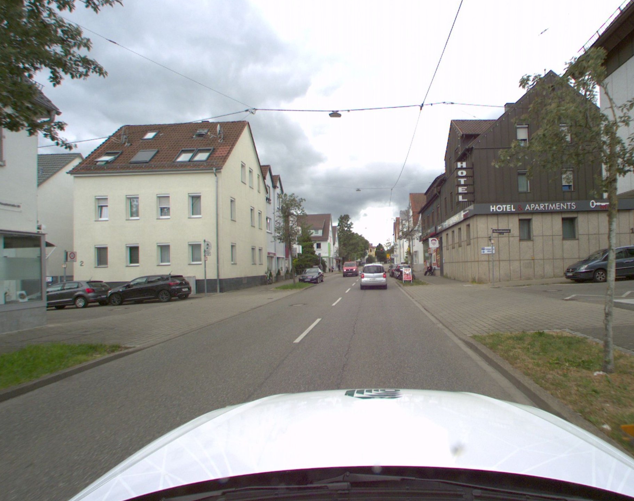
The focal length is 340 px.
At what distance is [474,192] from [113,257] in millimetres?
22632

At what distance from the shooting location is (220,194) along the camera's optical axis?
22.2m

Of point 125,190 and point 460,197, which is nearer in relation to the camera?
point 460,197

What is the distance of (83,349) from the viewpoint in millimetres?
7234

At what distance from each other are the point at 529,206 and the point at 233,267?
62.6 ft

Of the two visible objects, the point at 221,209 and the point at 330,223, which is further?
the point at 330,223

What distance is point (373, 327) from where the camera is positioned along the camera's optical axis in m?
8.11

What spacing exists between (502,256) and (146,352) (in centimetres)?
1831

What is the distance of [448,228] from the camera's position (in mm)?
26788

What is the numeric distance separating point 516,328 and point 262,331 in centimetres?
586

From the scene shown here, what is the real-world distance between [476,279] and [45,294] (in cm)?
1969

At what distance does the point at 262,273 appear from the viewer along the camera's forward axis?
29.0 metres

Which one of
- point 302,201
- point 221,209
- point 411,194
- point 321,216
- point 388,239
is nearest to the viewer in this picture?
point 221,209

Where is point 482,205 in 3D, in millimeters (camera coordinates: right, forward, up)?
(9970, 19072, 2693)

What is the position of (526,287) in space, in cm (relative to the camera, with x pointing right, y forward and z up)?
(1052, 1541, -182)

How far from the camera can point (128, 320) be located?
39.1 feet

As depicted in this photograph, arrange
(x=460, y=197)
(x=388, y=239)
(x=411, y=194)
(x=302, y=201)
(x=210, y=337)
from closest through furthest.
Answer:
1. (x=210, y=337)
2. (x=460, y=197)
3. (x=302, y=201)
4. (x=411, y=194)
5. (x=388, y=239)

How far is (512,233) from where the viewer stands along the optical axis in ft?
62.1

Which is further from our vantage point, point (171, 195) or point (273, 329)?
point (171, 195)

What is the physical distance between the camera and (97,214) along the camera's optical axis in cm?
2366

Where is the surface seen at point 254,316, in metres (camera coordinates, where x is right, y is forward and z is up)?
(-1.96, 11.50, -2.16)

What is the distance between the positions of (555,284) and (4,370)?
66.9ft

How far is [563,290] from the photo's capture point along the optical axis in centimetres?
1281
